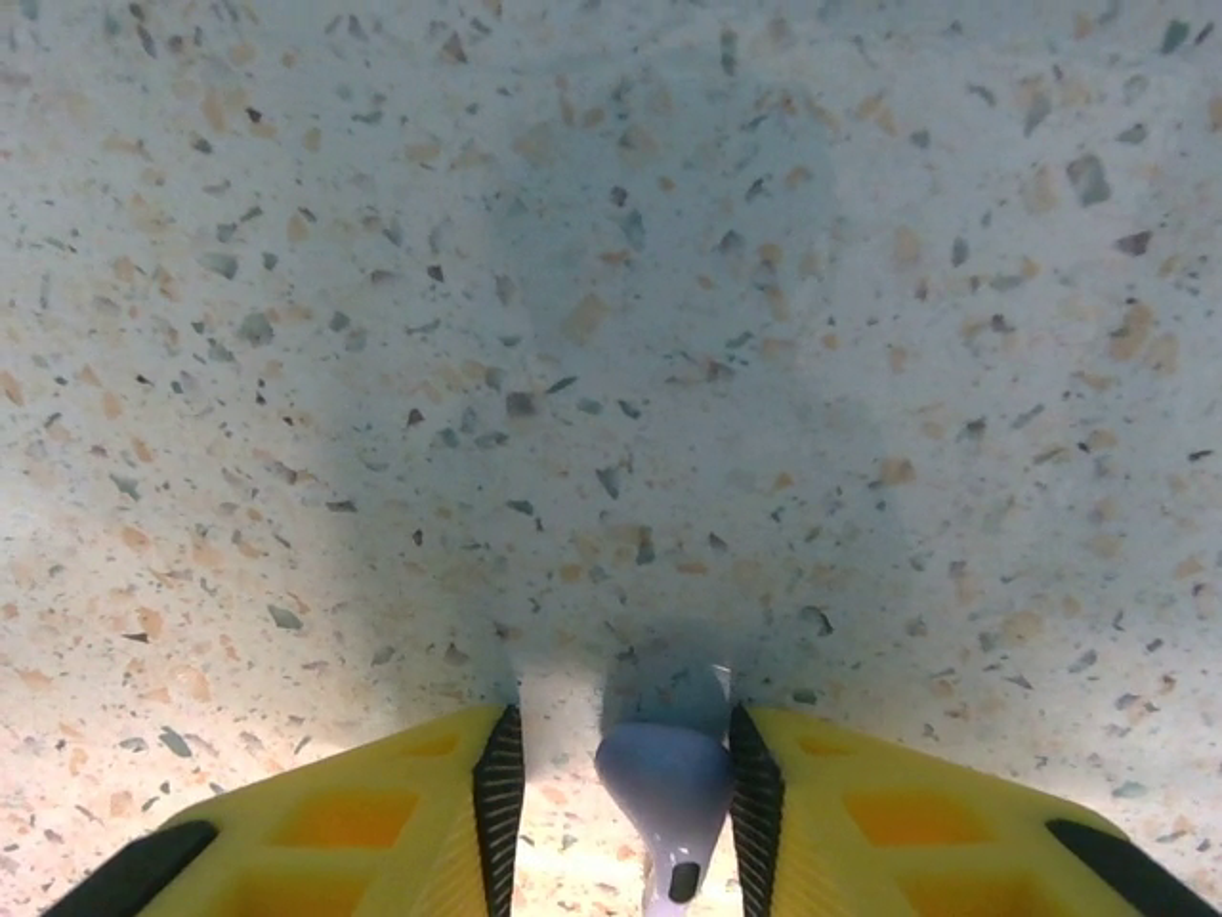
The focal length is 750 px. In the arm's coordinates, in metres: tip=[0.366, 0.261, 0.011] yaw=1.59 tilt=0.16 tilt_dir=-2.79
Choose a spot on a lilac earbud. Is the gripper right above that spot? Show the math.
Lilac earbud: at (663, 784)
Going straight down, the gripper lands at: (624, 744)
Error right in the picture ≈ 0.005 m
Error up in the picture ≈ 0.001 m
Picture right, in the arm's axes = (cos(yaw), sin(yaw)) = (cos(1.59), sin(1.59)) = (-0.019, 1.000)
Picture up, in the arm's axes = (-sin(yaw), cos(yaw)) = (-1.000, -0.019)
Move = error right × picture right + error up × picture up = 0.005 × (-0.019, 1.000) + 0.001 × (-1.000, -0.019) = (-0.001, 0.005) m
Goal = tip + move = (0.366, 0.261) + (-0.001, 0.005) = (0.365, 0.266) m
Distance to move = √((-0.001)² + 0.005²) = 0.005 m
Lined up (within 0.02 m)? 0.005 < 0.02, so yes
